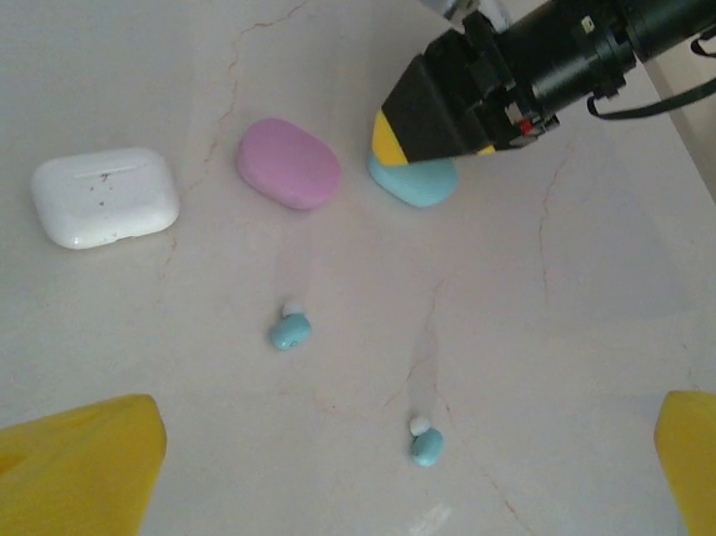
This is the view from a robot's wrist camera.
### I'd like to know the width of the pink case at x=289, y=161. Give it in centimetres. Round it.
4

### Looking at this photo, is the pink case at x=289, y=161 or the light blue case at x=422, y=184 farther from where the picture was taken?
light blue case

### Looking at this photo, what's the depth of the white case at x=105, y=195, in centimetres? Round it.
23

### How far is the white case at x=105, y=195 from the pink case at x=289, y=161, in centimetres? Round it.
9

